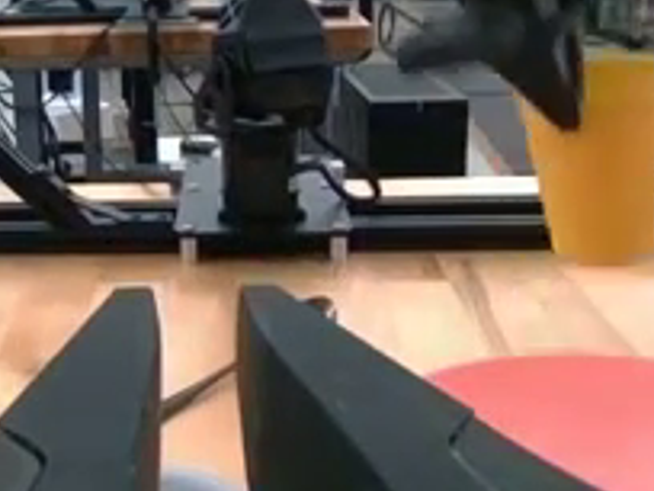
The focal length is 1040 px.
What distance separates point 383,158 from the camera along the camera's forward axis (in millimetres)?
2852

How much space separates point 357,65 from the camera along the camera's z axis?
3283 millimetres

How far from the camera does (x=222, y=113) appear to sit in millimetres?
765

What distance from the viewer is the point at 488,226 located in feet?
2.656

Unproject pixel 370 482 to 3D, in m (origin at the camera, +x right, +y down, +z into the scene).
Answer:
(0.002, 0.015, 0.071)

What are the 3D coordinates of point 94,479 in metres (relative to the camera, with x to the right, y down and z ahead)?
(-0.015, 0.015, 0.065)

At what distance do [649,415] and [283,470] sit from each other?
502 millimetres

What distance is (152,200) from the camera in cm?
86.5

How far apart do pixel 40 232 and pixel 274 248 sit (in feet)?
0.595

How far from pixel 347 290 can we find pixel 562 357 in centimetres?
16.2

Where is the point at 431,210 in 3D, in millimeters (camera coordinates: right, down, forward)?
(77, -29, 848)

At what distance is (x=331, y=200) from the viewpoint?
2.712 ft

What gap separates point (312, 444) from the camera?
0.270 ft

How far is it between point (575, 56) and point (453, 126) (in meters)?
2.420

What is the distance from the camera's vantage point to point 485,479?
0.070 m

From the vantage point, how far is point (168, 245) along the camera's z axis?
78.6 centimetres
